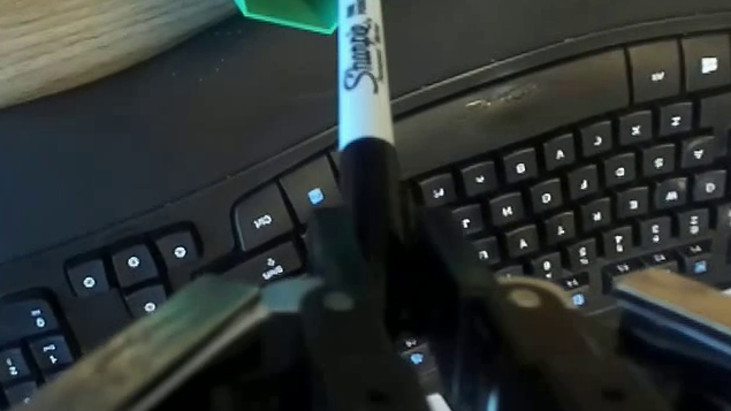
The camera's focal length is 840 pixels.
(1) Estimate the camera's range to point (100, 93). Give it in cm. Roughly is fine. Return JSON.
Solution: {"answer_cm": 34}
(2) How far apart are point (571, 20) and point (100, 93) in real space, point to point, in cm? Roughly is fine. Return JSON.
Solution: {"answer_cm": 20}
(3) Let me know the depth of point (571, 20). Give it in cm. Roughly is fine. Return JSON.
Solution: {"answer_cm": 38}
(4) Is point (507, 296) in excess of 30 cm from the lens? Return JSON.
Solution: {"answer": false}
